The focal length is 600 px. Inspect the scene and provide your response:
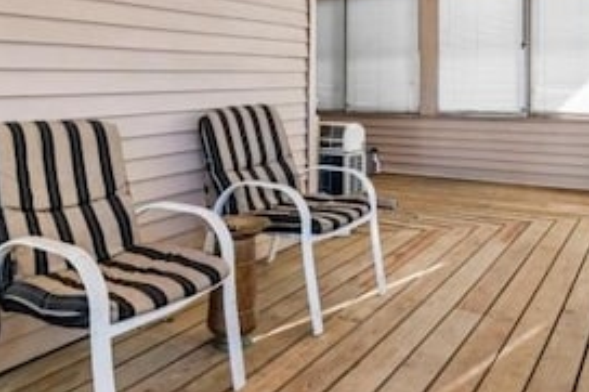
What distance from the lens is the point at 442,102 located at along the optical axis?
21.6ft

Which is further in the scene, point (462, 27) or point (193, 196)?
point (462, 27)

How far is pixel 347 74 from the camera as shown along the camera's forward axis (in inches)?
284

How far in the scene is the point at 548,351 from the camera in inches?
98.5

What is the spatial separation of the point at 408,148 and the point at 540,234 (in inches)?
109

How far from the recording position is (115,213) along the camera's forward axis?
238cm

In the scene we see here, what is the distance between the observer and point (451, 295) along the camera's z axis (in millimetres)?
3118

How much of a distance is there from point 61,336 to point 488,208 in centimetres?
361

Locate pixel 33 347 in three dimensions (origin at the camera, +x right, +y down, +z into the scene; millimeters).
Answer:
(-1004, 561, 2479)

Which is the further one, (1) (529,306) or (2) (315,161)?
(2) (315,161)

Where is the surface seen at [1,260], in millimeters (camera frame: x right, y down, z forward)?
(-947, 194, 2032)

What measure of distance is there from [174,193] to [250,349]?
0.92 metres

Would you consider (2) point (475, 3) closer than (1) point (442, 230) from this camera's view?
No

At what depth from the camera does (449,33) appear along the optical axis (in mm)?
6401

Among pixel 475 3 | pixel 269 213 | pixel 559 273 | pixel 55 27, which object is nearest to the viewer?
pixel 55 27

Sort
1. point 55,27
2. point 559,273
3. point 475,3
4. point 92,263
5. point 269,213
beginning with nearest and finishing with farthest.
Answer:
point 92,263 → point 55,27 → point 269,213 → point 559,273 → point 475,3

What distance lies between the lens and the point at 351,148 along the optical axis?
17.2 feet

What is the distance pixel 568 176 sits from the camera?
233 inches

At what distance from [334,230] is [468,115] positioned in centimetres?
413

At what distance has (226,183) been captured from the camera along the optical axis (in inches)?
119

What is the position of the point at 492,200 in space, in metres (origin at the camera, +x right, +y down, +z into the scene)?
(1.78, 0.01, 5.45)

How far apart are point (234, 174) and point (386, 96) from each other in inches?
168

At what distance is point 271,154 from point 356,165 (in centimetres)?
221
